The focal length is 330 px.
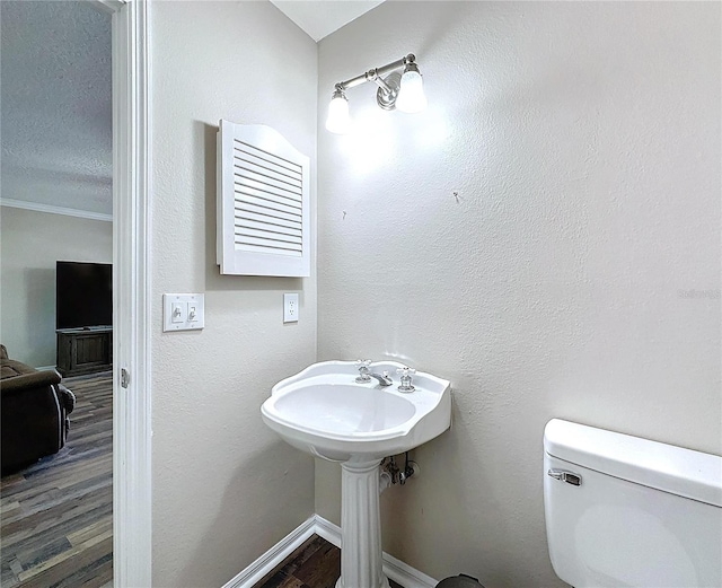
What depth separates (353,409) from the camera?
1257 millimetres

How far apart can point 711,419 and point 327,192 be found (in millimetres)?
1438

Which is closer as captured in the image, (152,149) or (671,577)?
(671,577)

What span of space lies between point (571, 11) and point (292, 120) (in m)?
1.03

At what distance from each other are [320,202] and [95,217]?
5.35 meters

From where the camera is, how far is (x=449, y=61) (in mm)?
1188

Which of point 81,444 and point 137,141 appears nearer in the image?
point 137,141

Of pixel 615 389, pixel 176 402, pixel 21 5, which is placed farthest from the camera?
pixel 21 5

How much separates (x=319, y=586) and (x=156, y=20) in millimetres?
2017

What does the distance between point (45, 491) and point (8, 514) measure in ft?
0.68

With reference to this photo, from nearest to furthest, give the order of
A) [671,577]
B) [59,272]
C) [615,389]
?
1. [671,577]
2. [615,389]
3. [59,272]

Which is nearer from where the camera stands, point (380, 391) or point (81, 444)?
point (380, 391)

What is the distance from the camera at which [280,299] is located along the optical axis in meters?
1.41

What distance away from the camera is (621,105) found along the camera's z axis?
892mm

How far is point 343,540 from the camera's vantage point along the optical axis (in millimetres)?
1133

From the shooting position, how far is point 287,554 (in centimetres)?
142

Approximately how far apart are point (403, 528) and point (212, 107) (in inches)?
67.6

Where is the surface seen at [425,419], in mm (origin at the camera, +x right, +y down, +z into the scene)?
(190, 367, 976)

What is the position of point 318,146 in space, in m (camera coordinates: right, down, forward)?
(-0.20, -0.69, 1.55)

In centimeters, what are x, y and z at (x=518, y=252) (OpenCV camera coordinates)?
(49, -13, 105)

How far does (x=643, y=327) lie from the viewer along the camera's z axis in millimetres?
866

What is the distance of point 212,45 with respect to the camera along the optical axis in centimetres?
117

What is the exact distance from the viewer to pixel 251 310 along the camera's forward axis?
4.26ft
